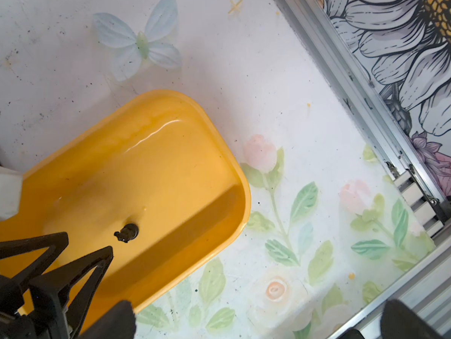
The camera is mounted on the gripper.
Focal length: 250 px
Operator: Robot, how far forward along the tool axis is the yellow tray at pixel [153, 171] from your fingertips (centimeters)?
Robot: 21.4 centimetres
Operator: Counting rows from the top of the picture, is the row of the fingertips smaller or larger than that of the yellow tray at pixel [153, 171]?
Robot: larger
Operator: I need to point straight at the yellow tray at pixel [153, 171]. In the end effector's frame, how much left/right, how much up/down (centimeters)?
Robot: left: 12.5 centimetres and down: 5.6 centimetres
